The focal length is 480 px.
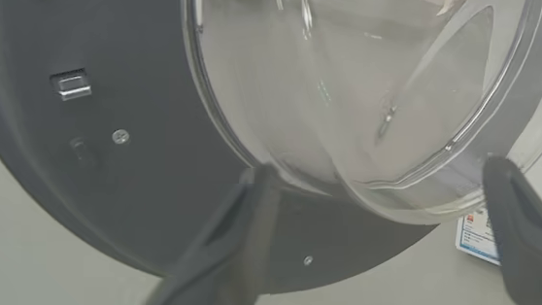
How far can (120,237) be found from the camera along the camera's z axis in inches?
11.17

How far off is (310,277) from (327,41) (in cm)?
20.8

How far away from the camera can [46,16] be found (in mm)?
215

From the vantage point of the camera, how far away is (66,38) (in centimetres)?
22.2

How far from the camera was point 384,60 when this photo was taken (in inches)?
10.55

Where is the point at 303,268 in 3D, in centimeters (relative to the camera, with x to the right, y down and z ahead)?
(2.6, 8.9, 37.2)

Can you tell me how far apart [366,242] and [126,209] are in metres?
0.202

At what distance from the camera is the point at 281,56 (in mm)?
247

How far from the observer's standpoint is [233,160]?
0.960ft

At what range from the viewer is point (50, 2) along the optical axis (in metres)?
0.213

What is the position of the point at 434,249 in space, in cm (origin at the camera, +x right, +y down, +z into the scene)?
(26.3, 16.0, 74.0)

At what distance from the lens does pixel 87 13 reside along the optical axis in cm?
22.1

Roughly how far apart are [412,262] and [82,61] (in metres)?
0.616

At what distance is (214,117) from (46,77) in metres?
0.080

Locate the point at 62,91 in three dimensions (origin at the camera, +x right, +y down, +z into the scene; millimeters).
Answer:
(-88, -27, 230)

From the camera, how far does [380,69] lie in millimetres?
270
